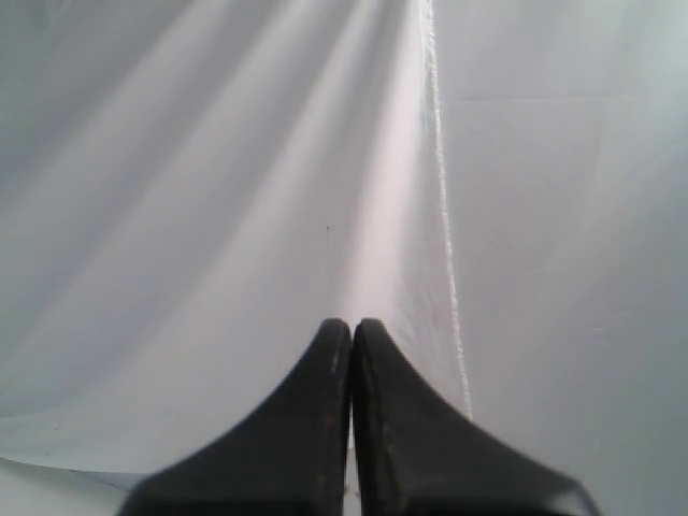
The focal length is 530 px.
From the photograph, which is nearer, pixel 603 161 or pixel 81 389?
pixel 603 161

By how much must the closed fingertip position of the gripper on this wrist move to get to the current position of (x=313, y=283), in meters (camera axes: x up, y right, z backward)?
(-0.026, -0.040, -0.553)

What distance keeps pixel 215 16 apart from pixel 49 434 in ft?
2.127

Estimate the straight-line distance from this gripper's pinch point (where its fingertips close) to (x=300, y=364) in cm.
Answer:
3.0

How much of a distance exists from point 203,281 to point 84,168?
228mm

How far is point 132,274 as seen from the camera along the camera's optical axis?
73.3 centimetres

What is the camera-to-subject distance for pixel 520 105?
0.599 meters

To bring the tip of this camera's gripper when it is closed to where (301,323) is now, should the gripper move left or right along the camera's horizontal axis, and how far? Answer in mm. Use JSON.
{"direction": "left", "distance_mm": 55}

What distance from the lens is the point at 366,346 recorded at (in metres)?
0.101

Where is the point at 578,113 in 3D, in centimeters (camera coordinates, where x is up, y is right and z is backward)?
(13.5, 25.8, -58.5)

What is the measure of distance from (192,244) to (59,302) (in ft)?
0.759

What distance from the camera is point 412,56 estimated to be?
0.617 m

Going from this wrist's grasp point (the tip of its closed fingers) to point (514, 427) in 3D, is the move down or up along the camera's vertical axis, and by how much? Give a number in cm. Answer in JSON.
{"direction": "down", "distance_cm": 19.5}

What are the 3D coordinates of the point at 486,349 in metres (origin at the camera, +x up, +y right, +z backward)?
(-0.136, 0.172, -0.637)

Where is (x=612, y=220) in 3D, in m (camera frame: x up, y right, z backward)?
(0.017, 0.296, -0.589)

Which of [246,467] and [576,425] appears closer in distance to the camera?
[246,467]

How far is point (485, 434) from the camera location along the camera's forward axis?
0.070 m

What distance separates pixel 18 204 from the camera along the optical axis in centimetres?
76.2

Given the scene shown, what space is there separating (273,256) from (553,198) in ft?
1.126

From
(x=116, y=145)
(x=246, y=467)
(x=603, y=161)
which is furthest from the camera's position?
(x=116, y=145)

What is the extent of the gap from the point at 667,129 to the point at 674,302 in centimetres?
18.6

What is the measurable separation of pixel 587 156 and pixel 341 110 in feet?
0.929

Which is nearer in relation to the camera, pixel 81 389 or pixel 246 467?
pixel 246 467

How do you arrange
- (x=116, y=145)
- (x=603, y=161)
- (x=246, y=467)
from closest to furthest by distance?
1. (x=246, y=467)
2. (x=603, y=161)
3. (x=116, y=145)

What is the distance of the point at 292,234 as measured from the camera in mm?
672

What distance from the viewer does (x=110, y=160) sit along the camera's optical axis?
2.363 ft

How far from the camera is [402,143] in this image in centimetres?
63.2
